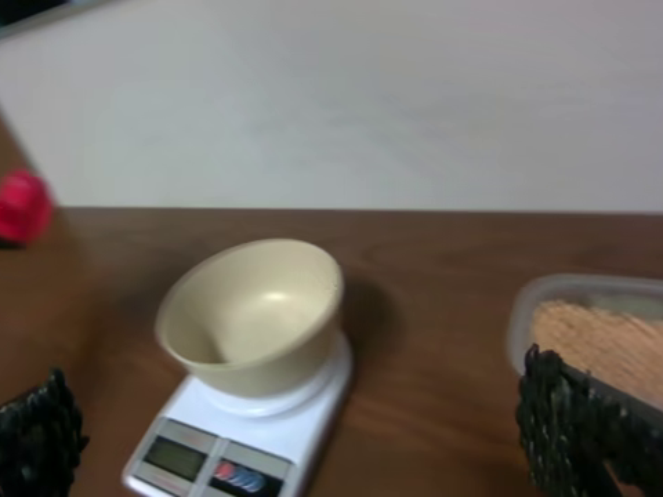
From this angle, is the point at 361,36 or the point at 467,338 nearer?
the point at 467,338

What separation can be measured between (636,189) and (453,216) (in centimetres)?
19.7

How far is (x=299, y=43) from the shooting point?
569 millimetres

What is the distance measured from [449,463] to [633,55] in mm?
422

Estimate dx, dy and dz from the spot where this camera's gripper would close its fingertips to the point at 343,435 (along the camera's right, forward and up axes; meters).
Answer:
(0.019, 0.286, -0.123)

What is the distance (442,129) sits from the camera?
568 millimetres

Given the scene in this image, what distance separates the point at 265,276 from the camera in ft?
1.538

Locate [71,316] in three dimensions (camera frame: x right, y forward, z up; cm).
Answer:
(-38.1, 61.9, -10.0)

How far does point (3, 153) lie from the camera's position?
2.915 feet

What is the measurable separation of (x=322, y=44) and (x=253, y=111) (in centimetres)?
14.9

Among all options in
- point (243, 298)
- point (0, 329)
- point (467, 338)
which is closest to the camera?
point (467, 338)

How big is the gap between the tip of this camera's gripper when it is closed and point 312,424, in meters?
0.296

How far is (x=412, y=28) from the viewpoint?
1.684 ft

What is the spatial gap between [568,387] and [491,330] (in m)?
0.379

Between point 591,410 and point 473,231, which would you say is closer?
point 591,410

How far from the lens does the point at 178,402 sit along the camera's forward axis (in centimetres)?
41.8

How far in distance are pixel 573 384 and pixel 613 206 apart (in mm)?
558

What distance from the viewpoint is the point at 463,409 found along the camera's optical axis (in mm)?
378

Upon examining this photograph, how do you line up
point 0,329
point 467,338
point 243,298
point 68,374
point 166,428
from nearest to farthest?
1. point 166,428
2. point 467,338
3. point 243,298
4. point 68,374
5. point 0,329

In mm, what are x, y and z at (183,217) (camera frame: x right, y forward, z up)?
(-273, 801, 57)

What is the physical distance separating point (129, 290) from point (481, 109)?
53.6 cm

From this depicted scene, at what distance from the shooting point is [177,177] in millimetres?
794

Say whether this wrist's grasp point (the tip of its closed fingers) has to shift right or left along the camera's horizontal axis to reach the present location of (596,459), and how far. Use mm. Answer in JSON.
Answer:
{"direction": "right", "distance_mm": 49}

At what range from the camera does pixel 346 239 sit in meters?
0.623

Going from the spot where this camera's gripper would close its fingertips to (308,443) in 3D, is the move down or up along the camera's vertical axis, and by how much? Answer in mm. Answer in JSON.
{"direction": "down", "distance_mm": 121}

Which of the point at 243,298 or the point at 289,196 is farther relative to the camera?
the point at 289,196

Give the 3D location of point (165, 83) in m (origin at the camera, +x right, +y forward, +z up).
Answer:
(-0.263, 0.682, 0.261)
